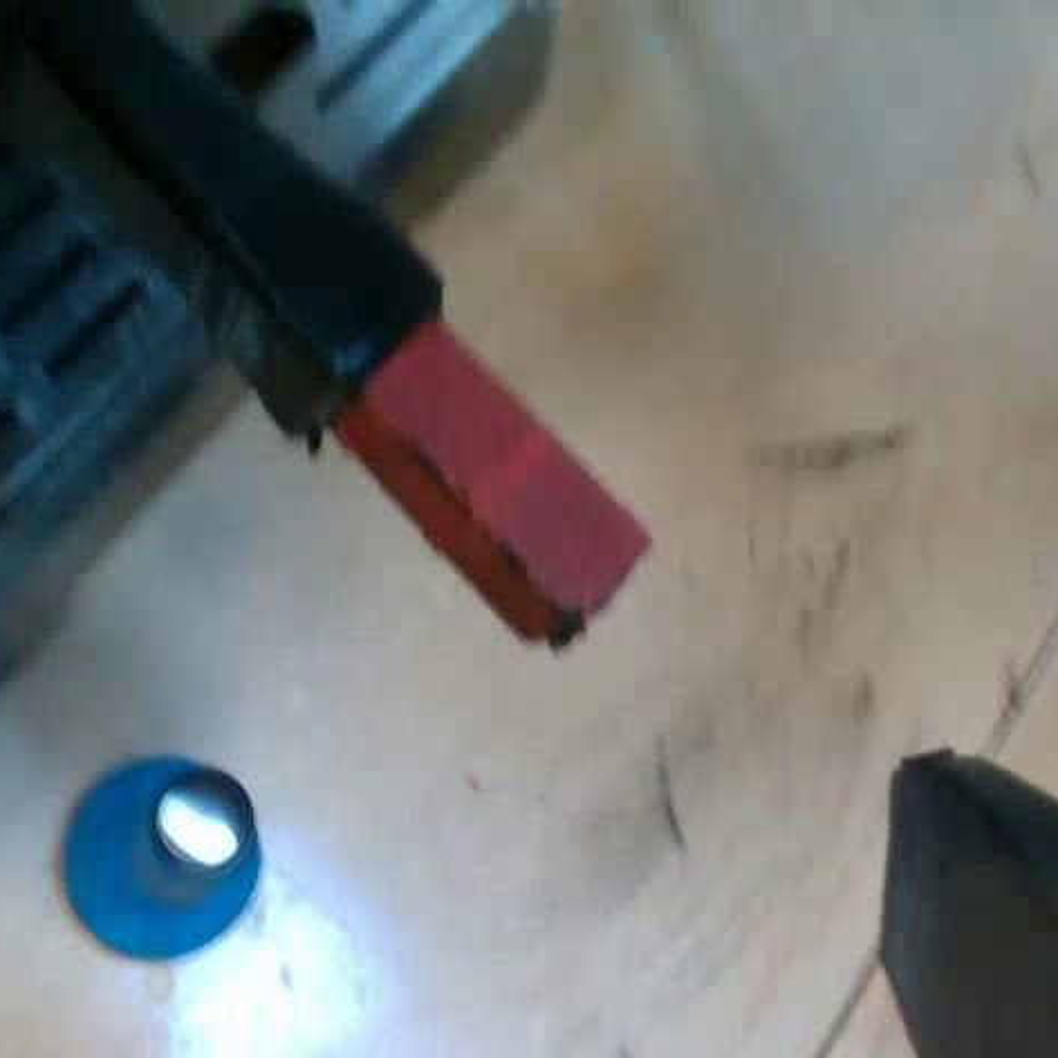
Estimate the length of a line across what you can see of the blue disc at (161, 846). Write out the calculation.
True size ≈ 5.0 cm
Edge pixels: (161, 756), (161, 960)
Size in the image = 960 − 756 = 204 px
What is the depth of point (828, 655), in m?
0.425
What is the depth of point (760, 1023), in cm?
38.1
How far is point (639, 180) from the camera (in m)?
0.468
